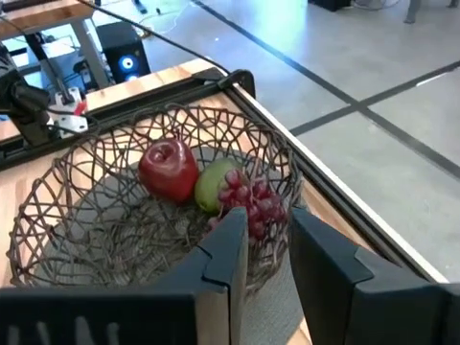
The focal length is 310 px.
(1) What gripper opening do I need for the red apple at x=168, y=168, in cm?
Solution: 7.7 centimetres
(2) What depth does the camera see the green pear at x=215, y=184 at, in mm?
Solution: 395 millimetres
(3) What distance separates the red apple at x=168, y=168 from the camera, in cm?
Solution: 39.7 centimetres
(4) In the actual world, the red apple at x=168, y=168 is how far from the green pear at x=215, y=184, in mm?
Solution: 63 millimetres
